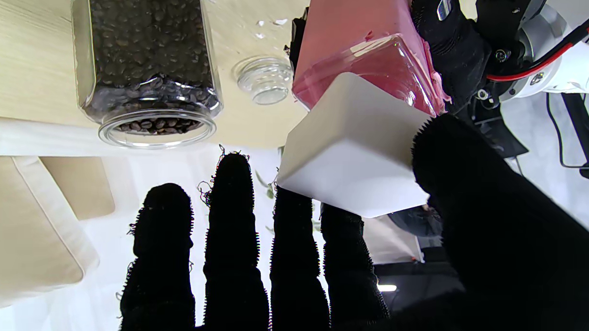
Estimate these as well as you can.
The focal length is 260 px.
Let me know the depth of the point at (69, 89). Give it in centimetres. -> 37.1
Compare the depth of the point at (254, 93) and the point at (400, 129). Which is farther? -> point at (254, 93)
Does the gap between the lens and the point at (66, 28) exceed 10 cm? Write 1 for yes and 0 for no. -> 1
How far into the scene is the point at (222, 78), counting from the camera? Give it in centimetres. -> 43.0
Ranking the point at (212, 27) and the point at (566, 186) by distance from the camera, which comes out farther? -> point at (566, 186)
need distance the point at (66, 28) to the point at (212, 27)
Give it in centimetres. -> 14.9
